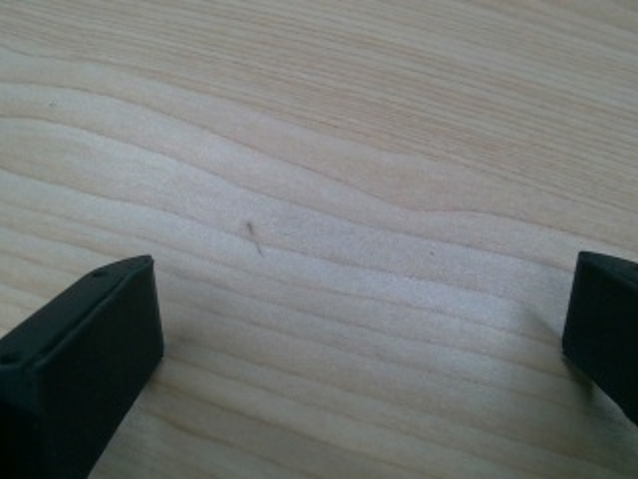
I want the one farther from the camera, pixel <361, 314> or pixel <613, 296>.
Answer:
pixel <361, 314>
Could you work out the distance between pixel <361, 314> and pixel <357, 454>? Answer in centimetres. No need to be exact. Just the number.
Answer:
3
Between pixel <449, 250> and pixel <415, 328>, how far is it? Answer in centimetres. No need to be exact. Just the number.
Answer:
2
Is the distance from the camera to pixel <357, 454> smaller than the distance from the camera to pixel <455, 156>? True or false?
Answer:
True.
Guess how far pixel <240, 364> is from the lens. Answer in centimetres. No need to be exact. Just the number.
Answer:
10
